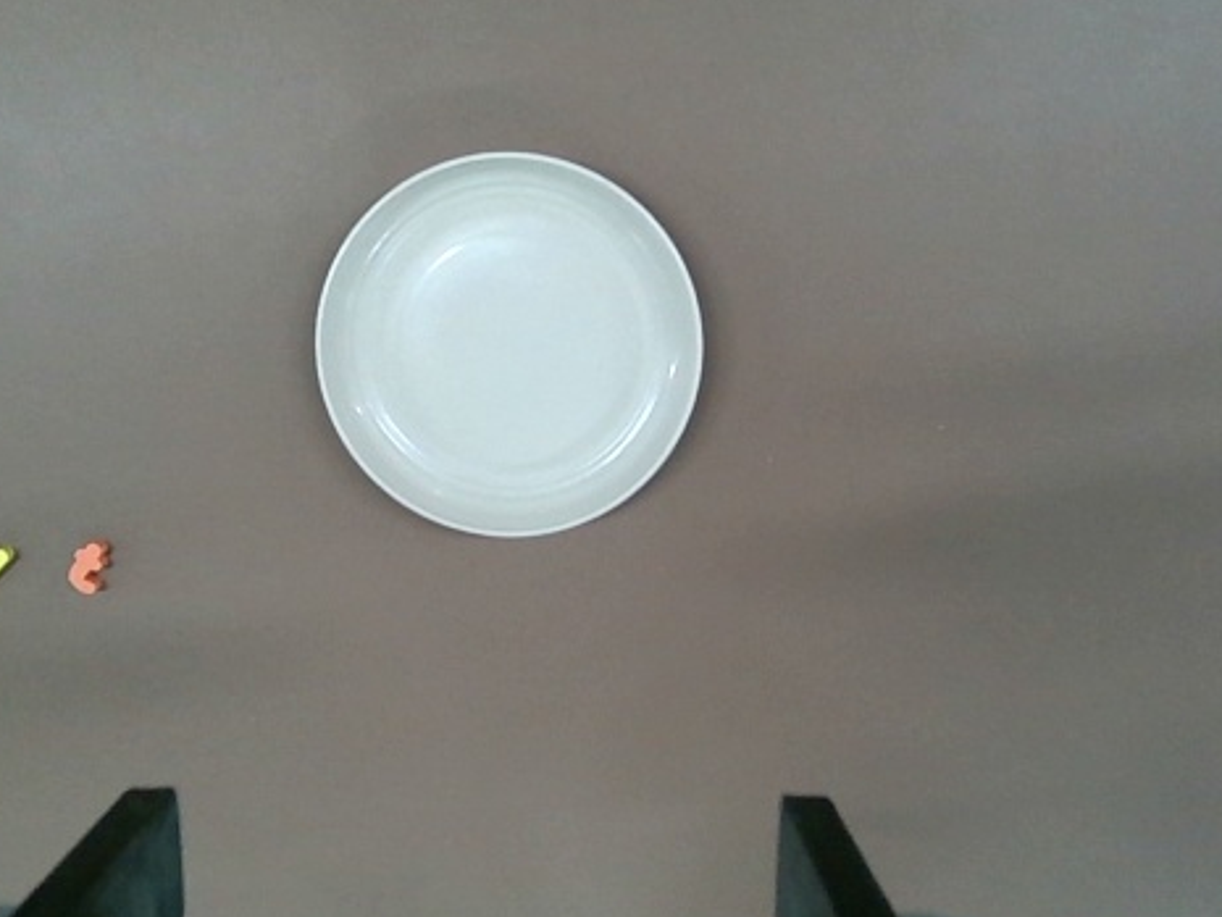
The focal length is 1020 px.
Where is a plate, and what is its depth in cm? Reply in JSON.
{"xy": [505, 319], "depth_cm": 53.6}
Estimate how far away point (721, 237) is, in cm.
52.7
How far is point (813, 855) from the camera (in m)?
0.128
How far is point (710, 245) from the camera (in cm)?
52.8
